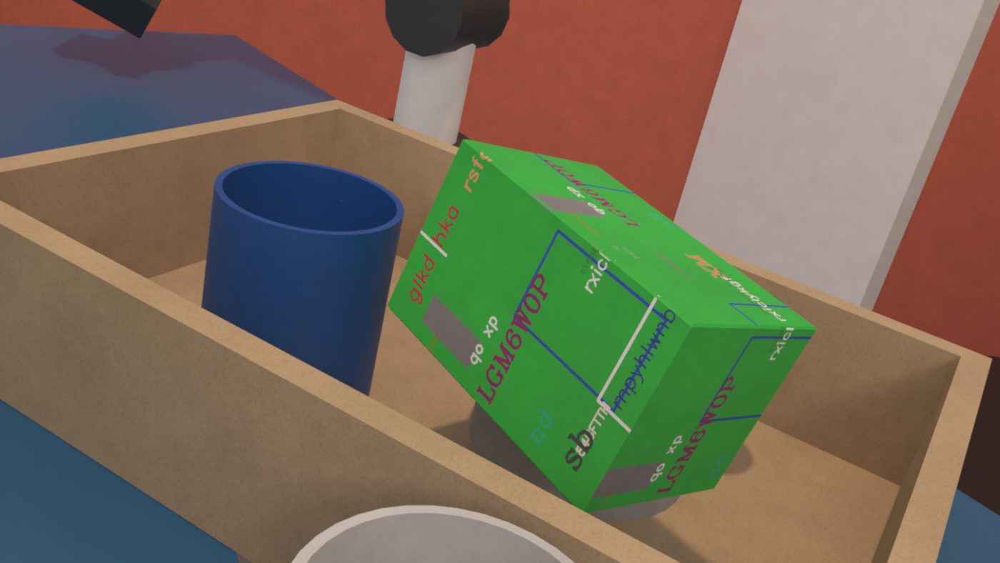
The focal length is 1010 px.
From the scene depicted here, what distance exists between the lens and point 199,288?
50.5 centimetres

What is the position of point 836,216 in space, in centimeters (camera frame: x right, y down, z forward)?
(77.3, -15.0, 230.8)

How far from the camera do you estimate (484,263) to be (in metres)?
0.343

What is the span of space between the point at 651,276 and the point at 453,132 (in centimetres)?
41.5

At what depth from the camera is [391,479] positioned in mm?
301

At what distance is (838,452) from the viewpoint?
0.490 metres

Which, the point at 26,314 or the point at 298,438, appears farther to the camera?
the point at 26,314

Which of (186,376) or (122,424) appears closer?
(186,376)

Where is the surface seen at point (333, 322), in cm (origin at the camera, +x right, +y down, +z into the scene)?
(-6.6, 1.6, 39.8)

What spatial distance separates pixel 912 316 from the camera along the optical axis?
10.266 ft

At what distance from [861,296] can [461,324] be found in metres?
2.108

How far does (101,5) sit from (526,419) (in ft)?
2.051

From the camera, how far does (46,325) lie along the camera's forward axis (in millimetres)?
367

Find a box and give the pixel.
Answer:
(593, 326)

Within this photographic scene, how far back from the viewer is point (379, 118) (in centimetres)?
58.5

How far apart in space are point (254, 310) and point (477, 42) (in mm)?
347

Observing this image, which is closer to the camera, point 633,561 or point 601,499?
point 633,561

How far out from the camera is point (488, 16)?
0.668 m
